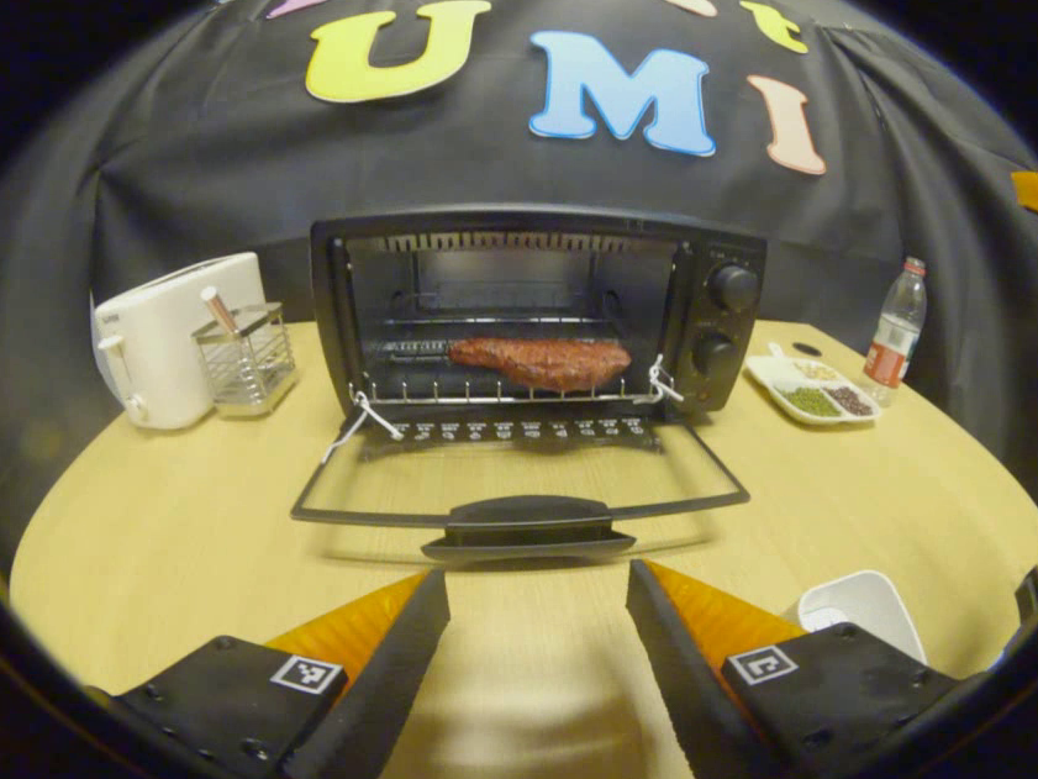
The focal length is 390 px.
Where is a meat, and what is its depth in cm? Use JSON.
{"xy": [548, 364], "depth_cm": 28.9}
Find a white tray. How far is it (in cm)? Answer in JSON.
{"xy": [778, 373], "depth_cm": 43.6}
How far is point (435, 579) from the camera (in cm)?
13.9
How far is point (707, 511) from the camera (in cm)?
26.3
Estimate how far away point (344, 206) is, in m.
0.553
